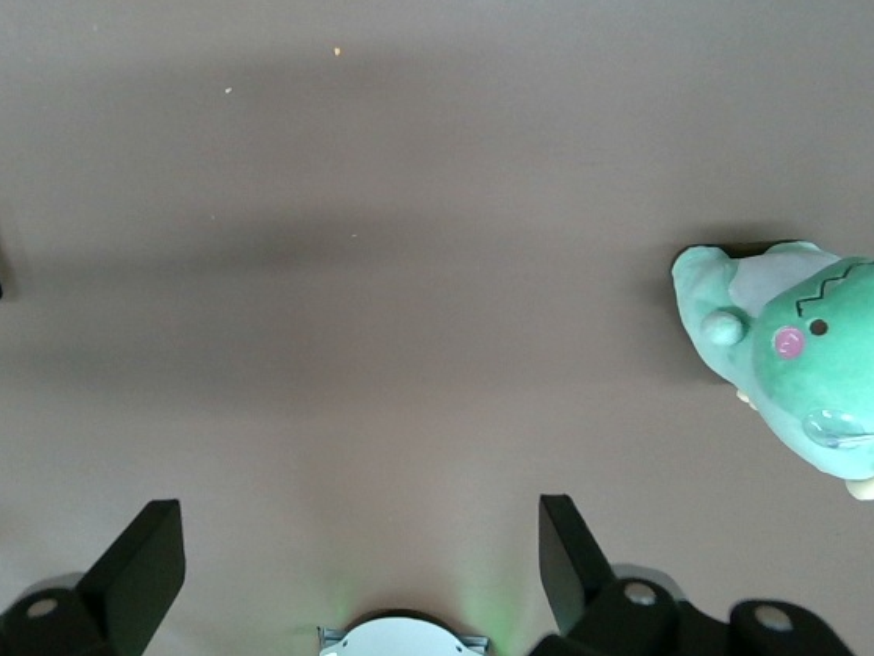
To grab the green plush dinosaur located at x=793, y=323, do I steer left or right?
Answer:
right
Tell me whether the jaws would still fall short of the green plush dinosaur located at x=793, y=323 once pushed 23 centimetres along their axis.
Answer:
no
